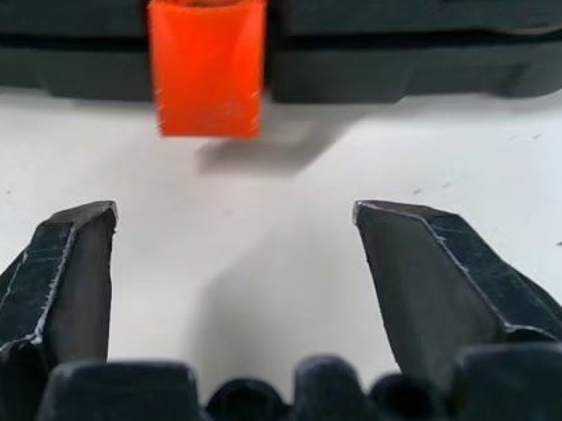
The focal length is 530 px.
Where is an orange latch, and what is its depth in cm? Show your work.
Position in the image: (205, 39)
Endpoints: (152, 65), (263, 65)
Apparent size = 263 - 152 = 111 px
True size ≈ 2.6 cm
Distance from the camera = focal length · true size / apparent size = 530 · 2.6 / 111 = 12.4 cm
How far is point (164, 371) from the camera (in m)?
0.057
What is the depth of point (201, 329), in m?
0.128
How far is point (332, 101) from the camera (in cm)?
16.4
